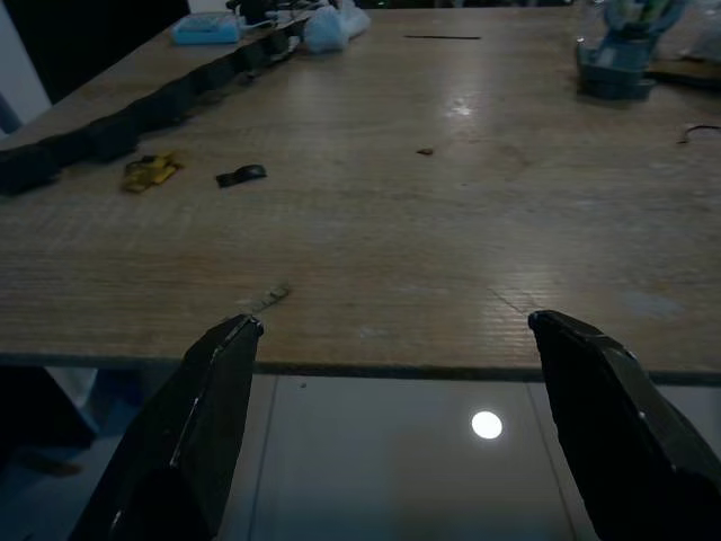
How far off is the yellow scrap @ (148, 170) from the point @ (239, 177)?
From the point @ (239, 177) to the yellow scrap @ (148, 170) it is 7.2cm.
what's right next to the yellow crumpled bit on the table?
a small black piece is lying just to the right of it.
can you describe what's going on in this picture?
two dark gripper fingers reach in from the bottom corners toward the edge of a wooden table. the tabletop has a few small scraps on it, a row of dark blocky pieces along the left, and some bags and a light blue box toward the back. below the table edge there's a pale tiled floor with a bright round reflection.
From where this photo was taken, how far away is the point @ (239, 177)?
The point @ (239, 177) appears at a camera distance of 33.8cm.
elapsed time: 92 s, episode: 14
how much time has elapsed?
92 seconds have elapsed.
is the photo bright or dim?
it's pretty dim overall, with a bluish cast.
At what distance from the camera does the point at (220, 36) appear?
The distance from the camera to the point at (220, 36) is 63.3cm.
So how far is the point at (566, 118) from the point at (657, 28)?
The distance from the point at (566, 118) to the point at (657, 28) is 14.1cm.
